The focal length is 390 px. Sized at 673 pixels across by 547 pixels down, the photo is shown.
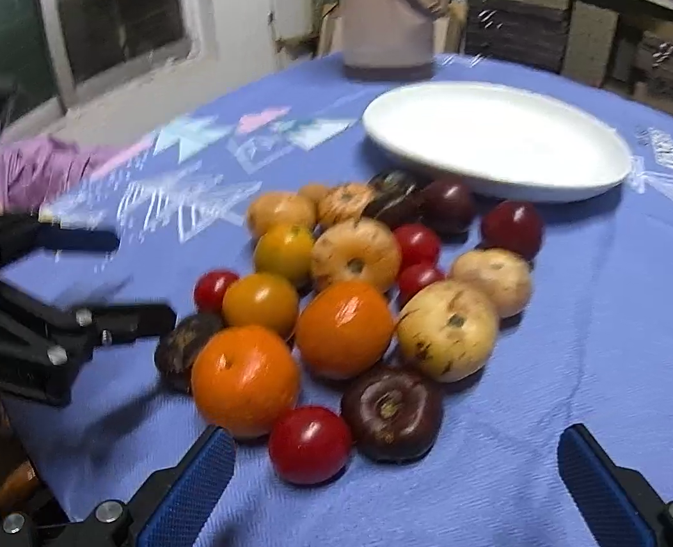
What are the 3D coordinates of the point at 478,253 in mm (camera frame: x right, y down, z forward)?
(75, -12, 200)

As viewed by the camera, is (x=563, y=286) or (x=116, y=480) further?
(x=563, y=286)

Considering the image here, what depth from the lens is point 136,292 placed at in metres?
0.252

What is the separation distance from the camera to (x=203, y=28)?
4.237 feet

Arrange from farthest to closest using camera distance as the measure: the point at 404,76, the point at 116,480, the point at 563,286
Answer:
the point at 404,76
the point at 563,286
the point at 116,480

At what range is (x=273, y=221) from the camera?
240mm

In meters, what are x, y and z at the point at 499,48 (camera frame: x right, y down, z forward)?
(0.587, -0.901, 1.257)

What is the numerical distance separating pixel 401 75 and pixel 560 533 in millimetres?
624

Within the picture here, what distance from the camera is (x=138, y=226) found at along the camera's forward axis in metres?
0.319

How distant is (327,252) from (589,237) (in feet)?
0.641

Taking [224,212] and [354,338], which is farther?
[224,212]

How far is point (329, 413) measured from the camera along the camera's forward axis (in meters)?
0.145

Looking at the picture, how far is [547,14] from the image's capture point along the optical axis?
1.048 metres

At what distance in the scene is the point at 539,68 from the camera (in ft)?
3.981

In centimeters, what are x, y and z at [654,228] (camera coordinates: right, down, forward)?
(26.2, -4.7, 24.9)

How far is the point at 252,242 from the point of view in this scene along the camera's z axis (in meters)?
0.276

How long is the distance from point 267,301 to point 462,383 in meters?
0.101

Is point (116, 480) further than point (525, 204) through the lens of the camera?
No

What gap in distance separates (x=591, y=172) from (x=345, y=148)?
0.242 m

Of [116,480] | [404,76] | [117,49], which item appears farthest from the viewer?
[117,49]

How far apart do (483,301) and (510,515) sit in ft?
0.308

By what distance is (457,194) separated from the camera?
9.40 inches

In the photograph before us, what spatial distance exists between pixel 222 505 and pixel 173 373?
68 mm
